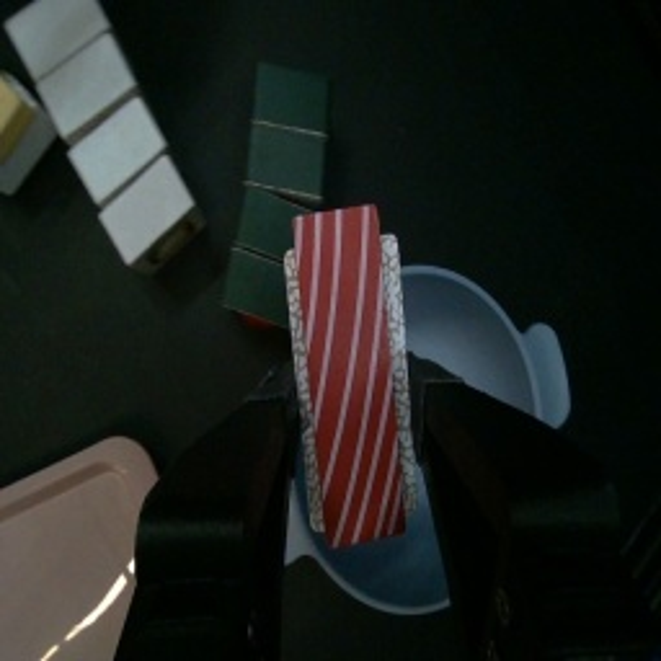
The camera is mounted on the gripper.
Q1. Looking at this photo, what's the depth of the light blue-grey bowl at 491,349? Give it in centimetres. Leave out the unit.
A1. 21.0

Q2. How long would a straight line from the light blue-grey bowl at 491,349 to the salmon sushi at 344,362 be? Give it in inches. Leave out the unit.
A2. 4.8

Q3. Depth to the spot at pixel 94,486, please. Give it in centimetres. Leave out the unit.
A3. 20.7

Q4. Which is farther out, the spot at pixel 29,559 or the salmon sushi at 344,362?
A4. spot at pixel 29,559

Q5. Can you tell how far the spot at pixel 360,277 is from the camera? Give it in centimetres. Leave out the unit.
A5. 11.5

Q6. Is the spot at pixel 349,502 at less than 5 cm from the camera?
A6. no

